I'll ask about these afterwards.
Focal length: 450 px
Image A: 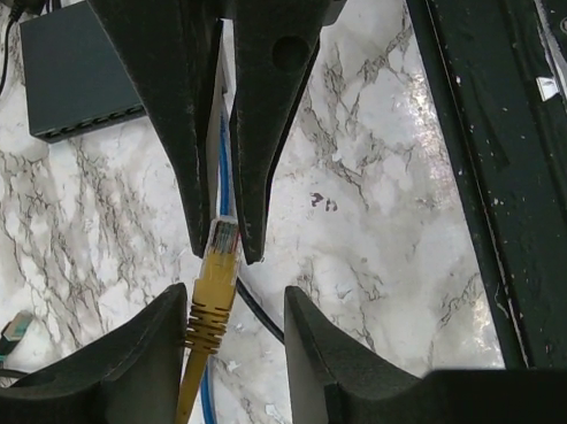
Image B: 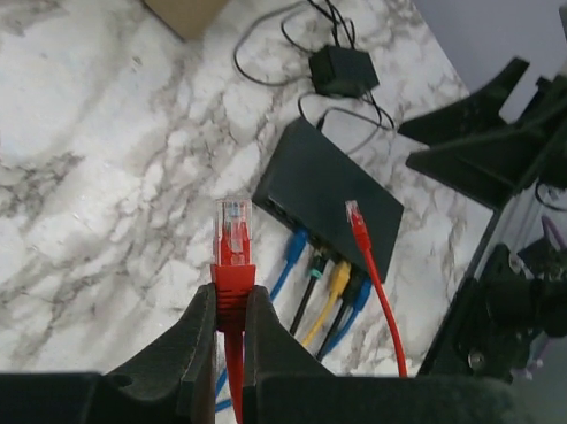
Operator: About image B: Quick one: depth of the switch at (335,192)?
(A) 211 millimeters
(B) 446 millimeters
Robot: B
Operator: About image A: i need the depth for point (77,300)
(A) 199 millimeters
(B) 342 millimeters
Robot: B
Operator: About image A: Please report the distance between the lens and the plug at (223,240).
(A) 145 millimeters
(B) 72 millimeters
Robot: A
